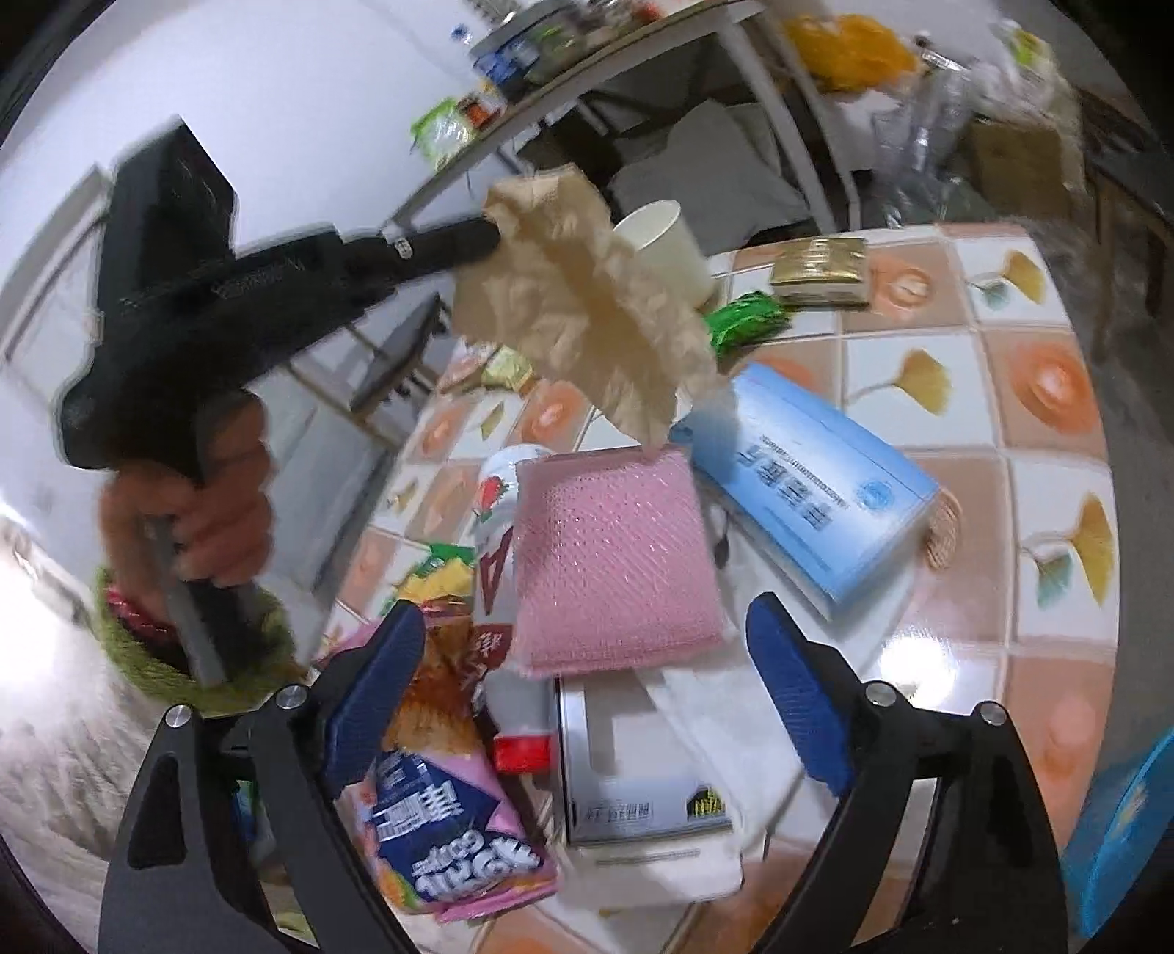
width of the pink sponge in scene: 3.1 inches
farther of the white box located at (x=639, y=764) and the green wrapper: the green wrapper
the pink snack bag depth estimate: 6.4 inches
range the pink sponge located at (x=613, y=558) to the blue box located at (x=808, y=485): 3.5 inches
